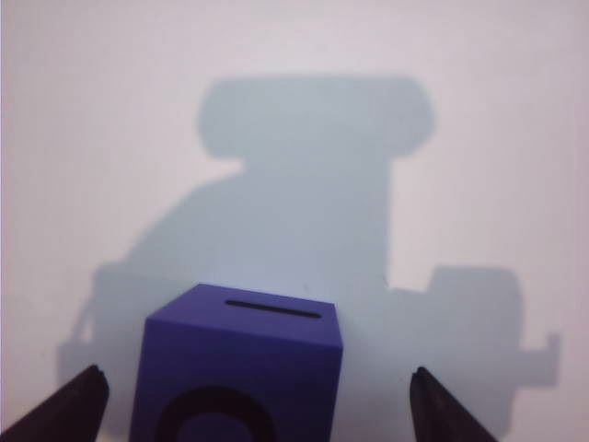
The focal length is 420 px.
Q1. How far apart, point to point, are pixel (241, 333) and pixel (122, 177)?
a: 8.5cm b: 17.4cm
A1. a

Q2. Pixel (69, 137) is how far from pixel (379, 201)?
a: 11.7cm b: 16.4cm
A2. a

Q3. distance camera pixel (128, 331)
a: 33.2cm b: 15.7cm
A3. b

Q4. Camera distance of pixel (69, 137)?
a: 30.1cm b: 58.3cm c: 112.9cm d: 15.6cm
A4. d

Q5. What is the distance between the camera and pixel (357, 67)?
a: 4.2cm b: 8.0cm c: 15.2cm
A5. c

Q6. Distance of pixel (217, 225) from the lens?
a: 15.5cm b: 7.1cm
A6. a

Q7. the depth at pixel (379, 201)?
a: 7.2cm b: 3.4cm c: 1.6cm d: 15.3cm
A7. d

